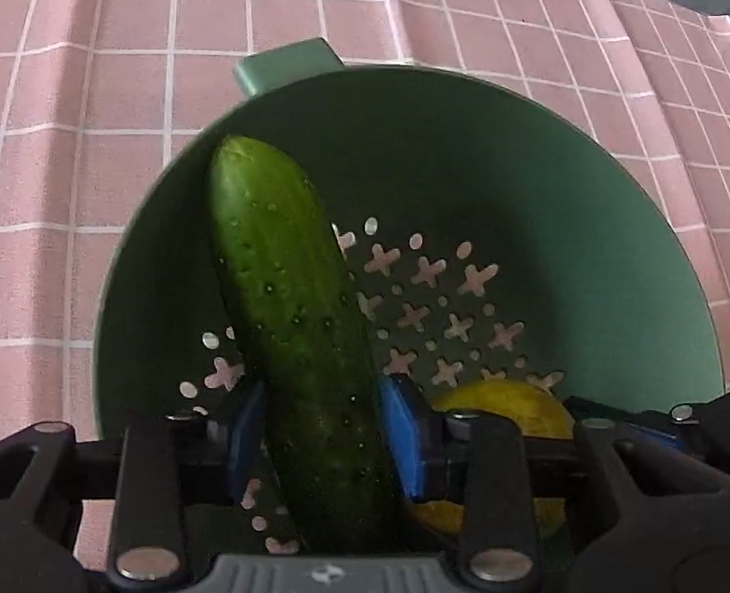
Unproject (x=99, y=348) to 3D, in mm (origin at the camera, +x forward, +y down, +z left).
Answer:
(128, 13, 60)

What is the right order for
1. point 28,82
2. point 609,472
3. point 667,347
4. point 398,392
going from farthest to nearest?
point 28,82 → point 667,347 → point 398,392 → point 609,472

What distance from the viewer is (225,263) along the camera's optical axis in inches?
5.80

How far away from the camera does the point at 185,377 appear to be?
0.620 feet

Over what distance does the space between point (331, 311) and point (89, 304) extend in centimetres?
11.2

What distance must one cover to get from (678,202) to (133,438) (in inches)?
12.78

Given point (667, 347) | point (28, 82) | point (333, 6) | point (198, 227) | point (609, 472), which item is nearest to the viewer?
point (609, 472)

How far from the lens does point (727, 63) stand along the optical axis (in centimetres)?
40.3

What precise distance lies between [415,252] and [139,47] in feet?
0.524

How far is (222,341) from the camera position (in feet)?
0.686

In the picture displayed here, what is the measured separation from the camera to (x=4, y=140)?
21.6cm

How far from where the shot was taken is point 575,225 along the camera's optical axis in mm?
219

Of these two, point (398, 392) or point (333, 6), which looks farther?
point (333, 6)

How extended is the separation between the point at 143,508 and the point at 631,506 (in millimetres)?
64

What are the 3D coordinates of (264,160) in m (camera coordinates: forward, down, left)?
(0.148, -0.034, 0.025)

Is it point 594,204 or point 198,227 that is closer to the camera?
point 198,227

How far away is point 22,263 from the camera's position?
20.2 cm

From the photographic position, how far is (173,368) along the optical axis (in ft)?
0.579

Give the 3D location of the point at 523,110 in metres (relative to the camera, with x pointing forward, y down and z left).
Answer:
(0.195, -0.063, -0.055)

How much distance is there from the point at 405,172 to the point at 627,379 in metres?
0.117

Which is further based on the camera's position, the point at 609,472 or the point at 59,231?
the point at 59,231

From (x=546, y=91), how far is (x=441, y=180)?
139 millimetres

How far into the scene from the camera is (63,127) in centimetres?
22.4
